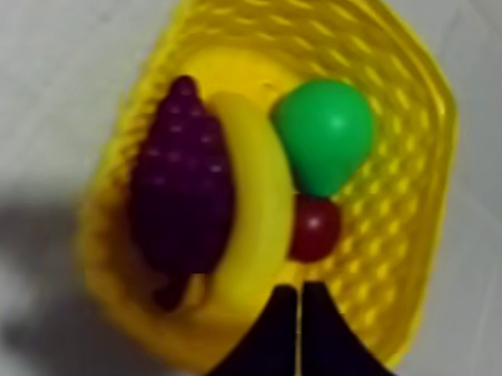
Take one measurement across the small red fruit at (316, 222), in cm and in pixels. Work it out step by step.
True size: about 4.0 cm
Endpoints: (312, 261), (320, 199)
Size in the image = sqrt((320 - 312)^2 + (261 - 199)^2) = 63 px
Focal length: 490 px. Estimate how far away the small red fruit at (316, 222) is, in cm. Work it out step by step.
Distance = focal length * true size / size in the image = 490 * 4.0 / 63 = 31.1 cm
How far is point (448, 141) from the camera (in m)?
0.28
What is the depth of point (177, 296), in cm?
24.5
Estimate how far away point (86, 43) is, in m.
0.27
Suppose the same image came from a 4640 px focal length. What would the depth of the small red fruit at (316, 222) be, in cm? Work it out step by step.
Distance = focal length * true size / size in the image = 4640 * 4.0 / 63 = 294.6 cm
